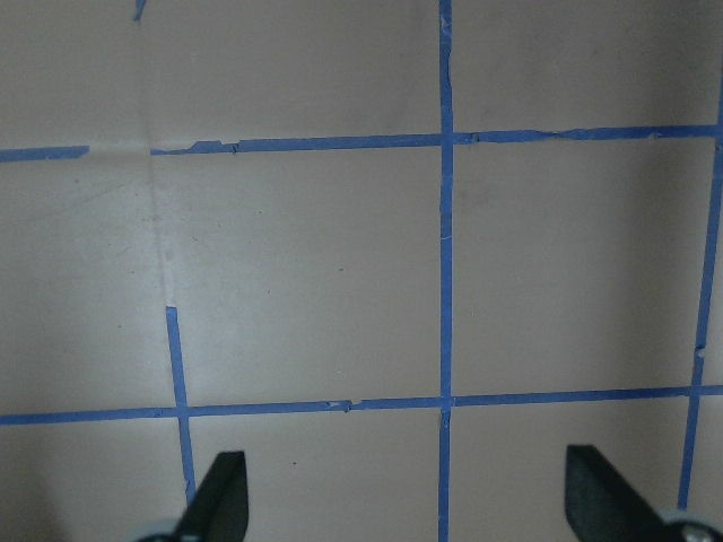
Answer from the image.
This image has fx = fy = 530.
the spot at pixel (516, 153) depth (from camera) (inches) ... 17.7
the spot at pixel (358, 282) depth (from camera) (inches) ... 18.5
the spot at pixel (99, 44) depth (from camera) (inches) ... 16.7
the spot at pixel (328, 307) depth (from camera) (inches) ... 18.7
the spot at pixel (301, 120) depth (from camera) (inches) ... 17.4
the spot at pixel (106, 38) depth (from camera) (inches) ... 16.7
